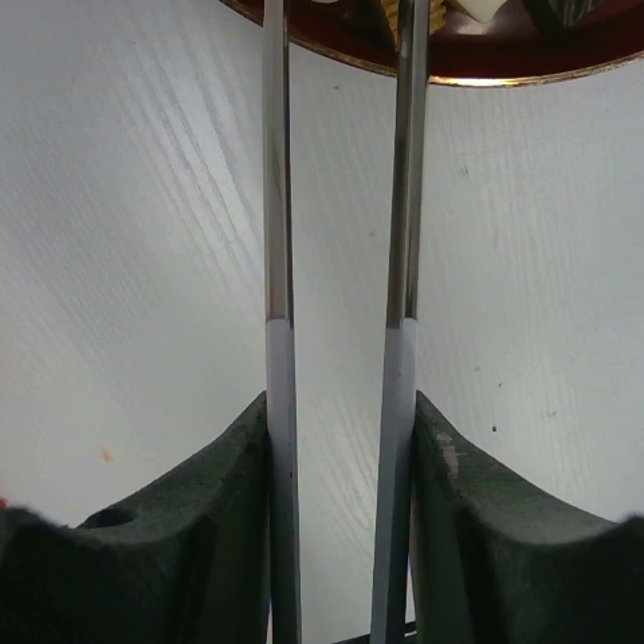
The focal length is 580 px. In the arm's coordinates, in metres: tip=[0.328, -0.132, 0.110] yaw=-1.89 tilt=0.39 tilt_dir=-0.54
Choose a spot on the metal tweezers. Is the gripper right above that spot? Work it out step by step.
Metal tweezers: at (397, 405)
Where the gripper would land: (321, 251)
Offset right in the image ≈ 0.009 m
Offset up in the image ≈ 0.021 m (measured in the arm's xy plane; from this camera angle, the point appears below the landing spot)
Image right, in the arm's axes = (cos(yaw), sin(yaw)) = (cos(-1.89), sin(-1.89)) = (-0.314, -0.949)
Image up, in the arm's axes = (-sin(yaw), cos(yaw)) = (0.949, -0.314)
Move = offset right × image right + offset up × image up = 0.009 × (-0.314, -0.949) + 0.021 × (0.949, -0.314) = (0.017, -0.015) m
New position = tip + move = (0.328, -0.132) + (0.017, -0.015) = (0.345, -0.147) m
Distance to move = √(0.017² + (-0.015)²) = 0.023 m
Lined up (within 0.02 m)? 0.023 ≥ 0.02, so no
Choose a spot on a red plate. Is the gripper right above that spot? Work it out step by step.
Red plate: at (489, 54)
Where the gripper would land: (321, 251)
Offset right in the image ≈ 0.056 m
Offset up in the image ≈ 0.074 m
Image right, in the arm's axes = (cos(yaw), sin(yaw)) = (cos(-1.89), sin(-1.89)) = (-0.314, -0.949)
Image up, in the arm's axes = (-sin(yaw), cos(yaw)) = (0.949, -0.314)
Move = offset right × image right + offset up × image up = 0.056 × (-0.314, -0.949) + 0.074 × (0.949, -0.314) = (0.053, -0.076) m
New position = tip + move = (0.328, -0.132) + (0.053, -0.076) = (0.381, -0.208) m
Distance to move = √(0.053² + (-0.076)²) = 0.093 m
Lined up (within 0.02 m)? 0.093 ≥ 0.02, so no
